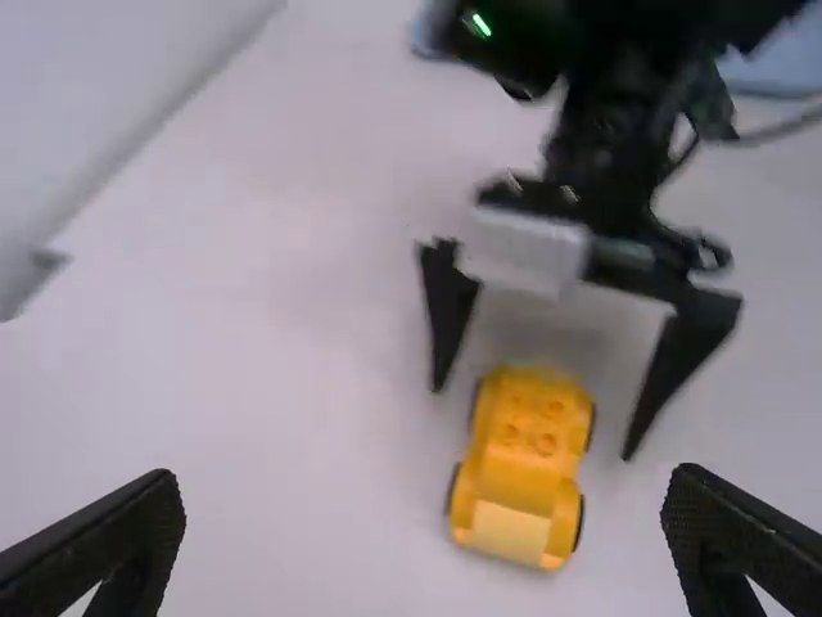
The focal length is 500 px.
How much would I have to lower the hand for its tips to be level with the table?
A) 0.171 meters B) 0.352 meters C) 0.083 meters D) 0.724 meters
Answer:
A
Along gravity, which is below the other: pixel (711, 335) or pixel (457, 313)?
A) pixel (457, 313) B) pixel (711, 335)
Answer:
A
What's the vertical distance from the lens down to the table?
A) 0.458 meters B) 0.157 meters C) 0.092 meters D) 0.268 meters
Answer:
D
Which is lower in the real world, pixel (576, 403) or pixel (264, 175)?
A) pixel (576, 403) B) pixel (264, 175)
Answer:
B
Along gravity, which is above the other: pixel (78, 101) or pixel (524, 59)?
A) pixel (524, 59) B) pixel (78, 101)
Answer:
A
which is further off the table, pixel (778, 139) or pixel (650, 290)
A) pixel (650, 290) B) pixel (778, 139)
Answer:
A
